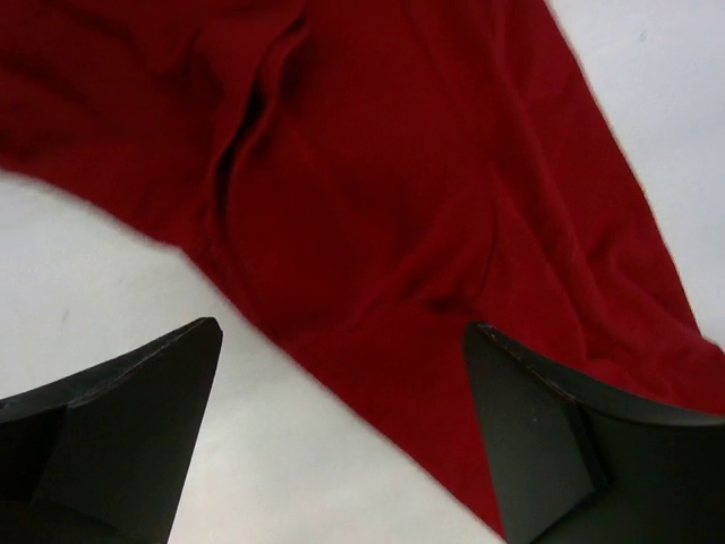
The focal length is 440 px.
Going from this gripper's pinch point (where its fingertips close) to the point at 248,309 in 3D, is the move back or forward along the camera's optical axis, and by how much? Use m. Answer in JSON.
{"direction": "forward", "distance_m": 0.065}

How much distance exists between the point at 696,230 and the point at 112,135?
0.333m

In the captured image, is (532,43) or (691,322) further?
(691,322)

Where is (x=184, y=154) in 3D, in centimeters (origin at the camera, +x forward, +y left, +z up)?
(18.7, 7.4, 5.3)

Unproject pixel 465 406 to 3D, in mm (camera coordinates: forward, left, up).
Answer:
(255, -62, -73)

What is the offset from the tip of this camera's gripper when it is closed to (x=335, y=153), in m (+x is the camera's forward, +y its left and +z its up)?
(0.042, 0.004, 0.071)

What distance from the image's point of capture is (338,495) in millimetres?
263

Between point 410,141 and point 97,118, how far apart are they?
132 millimetres

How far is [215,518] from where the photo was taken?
0.247 metres

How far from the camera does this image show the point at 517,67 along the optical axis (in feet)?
0.710

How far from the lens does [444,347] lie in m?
0.242

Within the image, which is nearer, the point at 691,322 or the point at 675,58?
the point at 675,58

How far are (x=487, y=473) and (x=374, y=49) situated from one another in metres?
0.246

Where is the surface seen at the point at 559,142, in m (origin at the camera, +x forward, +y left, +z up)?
(0.230, -0.105, 0.072)

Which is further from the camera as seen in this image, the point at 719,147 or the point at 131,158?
the point at 719,147

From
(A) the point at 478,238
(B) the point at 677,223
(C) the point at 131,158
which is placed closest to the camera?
(C) the point at 131,158

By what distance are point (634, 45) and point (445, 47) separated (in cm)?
12.1

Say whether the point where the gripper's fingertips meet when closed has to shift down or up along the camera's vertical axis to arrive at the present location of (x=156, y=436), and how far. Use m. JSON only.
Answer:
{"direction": "down", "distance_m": 0.020}

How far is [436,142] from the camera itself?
0.203m

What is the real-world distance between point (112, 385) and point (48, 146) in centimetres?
13.8

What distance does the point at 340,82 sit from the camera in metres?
0.191

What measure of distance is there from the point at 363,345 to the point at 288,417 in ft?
0.192

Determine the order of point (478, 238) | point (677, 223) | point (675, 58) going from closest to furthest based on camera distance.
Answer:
point (478, 238) < point (675, 58) < point (677, 223)

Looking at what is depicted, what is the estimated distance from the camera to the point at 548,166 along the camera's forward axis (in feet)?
0.759

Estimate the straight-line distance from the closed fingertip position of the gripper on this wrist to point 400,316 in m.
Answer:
0.085

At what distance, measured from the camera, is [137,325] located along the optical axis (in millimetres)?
212

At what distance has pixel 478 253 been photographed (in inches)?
8.33
